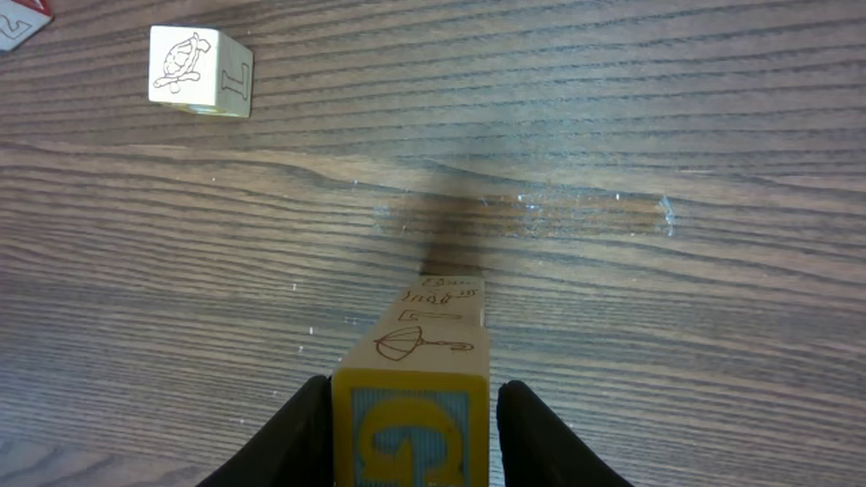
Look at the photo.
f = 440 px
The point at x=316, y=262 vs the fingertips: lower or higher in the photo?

higher

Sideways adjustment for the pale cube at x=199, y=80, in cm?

left 9.4 cm

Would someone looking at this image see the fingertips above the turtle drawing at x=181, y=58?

no

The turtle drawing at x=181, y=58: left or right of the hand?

left

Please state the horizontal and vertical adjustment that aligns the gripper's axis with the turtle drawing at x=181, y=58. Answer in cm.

left 10.1 cm, up 6.5 cm

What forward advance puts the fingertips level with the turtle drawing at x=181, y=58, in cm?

approximately 12.0 cm

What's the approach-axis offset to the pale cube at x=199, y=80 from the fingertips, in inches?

approximately 4.6 in

